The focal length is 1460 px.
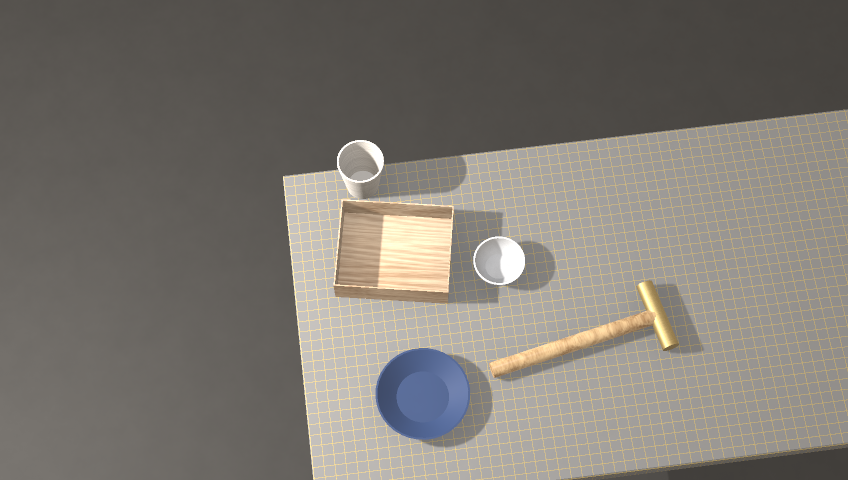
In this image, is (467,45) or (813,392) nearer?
(813,392)

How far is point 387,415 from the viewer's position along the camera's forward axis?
2204mm

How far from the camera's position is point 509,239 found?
2.30 meters

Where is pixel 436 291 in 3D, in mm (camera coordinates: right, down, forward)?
(19, 79, 2243)

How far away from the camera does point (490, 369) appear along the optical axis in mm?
2247

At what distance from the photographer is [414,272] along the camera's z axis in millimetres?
2308

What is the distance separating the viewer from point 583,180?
2.37m

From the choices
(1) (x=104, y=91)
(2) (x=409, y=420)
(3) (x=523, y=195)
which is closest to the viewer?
(2) (x=409, y=420)

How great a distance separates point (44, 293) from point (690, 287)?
4.459 ft

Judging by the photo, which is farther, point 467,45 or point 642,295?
point 467,45

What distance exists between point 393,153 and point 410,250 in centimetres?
77.2

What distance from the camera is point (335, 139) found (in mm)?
3079

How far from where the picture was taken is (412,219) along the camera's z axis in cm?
234.2

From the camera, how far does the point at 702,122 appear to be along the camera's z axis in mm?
3089

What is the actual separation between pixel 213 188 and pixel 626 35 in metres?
0.95

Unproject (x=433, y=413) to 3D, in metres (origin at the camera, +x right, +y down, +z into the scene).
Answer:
(0.014, 0.265, 2.220)

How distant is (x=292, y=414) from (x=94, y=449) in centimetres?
38.9
